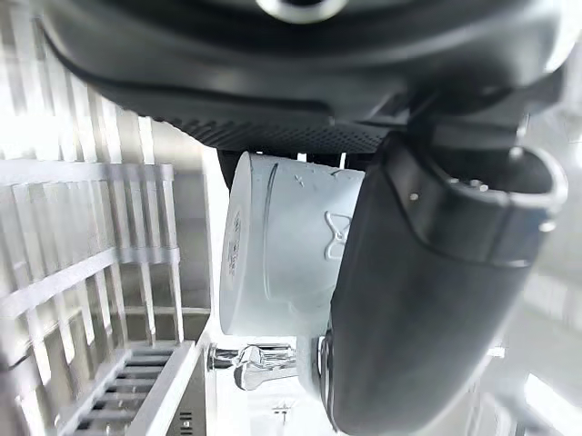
Along the camera's viewing axis, the spot at pixel (552, 176) is 4 cm out.
The spot at pixel (397, 350) appears at a camera distance of 5 cm.
distance from the spot at pixel (477, 174) to the spot at pixel (306, 270) is roughly 5 cm
The distance between the camera and the spot at pixel (306, 270) comes out to 8 cm.
The vector from the spot at pixel (397, 350) to the spot at pixel (552, 176) has a length of 4 cm.
From the lens, the spot at pixel (335, 343) is about 6 cm away.
The spot at pixel (342, 407) sits 7 cm from the camera.
Out of the spot at pixel (477, 174) and the spot at pixel (280, 199), closest to the camera is the spot at pixel (477, 174).
